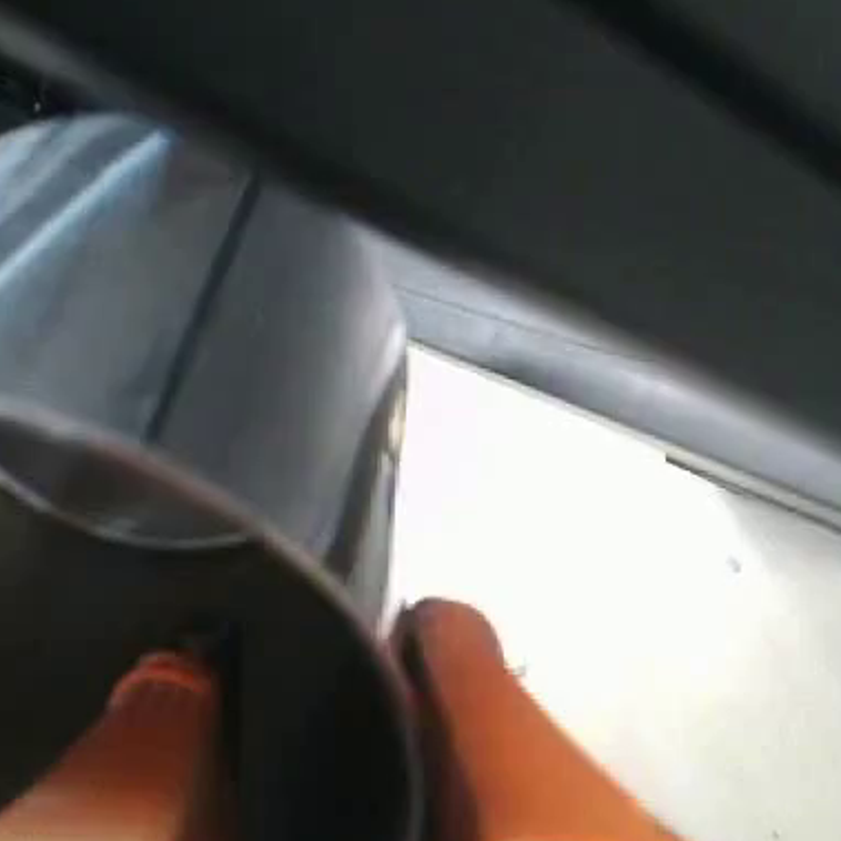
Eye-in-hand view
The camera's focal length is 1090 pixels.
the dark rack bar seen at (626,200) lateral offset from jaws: right by 13 millimetres
